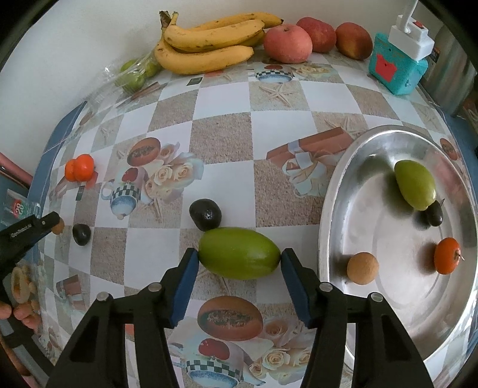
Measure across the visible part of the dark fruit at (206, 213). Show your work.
True size ≈ 2.3 cm
Opposite edges: (192, 218), (220, 209)
Size in pixels = √((220 - 192)² + (218 - 209)²) = 29 px
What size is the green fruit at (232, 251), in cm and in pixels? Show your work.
True size ≈ 5.5 cm
Opposite edges: (198, 246), (279, 260)
Size in pixels = √((279 - 198)² + (260 - 246)²) = 82 px
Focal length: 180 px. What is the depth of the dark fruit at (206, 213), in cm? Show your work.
Distance = focal length · true size / size in pixels = 180 · 2.3 / 29 = 14.3 cm
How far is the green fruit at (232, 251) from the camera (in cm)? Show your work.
Distance = focal length · true size / size in pixels = 180 · 5.5 / 82 = 12.1 cm
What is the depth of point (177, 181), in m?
0.171
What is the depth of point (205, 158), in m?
0.172
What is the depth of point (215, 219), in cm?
13.7
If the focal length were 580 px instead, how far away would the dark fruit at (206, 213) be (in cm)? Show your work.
Distance = focal length · true size / size in pixels = 580 · 2.3 / 29 = 46.0 cm
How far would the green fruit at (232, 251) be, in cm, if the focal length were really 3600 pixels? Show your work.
Distance = focal length · true size / size in pixels = 3600 · 5.5 / 82 = 241.5 cm
